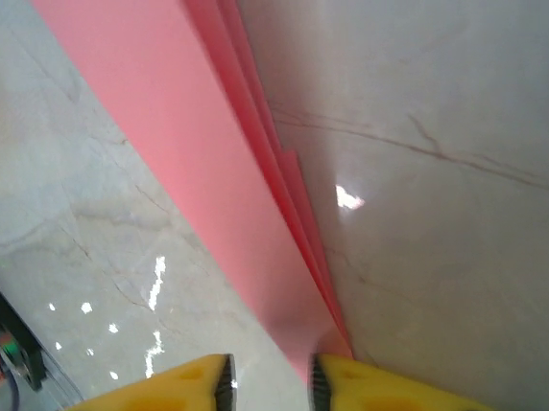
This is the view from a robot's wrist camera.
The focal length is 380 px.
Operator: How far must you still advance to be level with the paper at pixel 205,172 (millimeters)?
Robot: around 11 mm
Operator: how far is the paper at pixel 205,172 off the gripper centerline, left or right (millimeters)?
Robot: 15 mm to the left
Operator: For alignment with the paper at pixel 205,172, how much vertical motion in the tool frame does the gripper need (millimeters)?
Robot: 48 mm up
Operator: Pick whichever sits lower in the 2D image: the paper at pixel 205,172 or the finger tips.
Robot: the finger tips
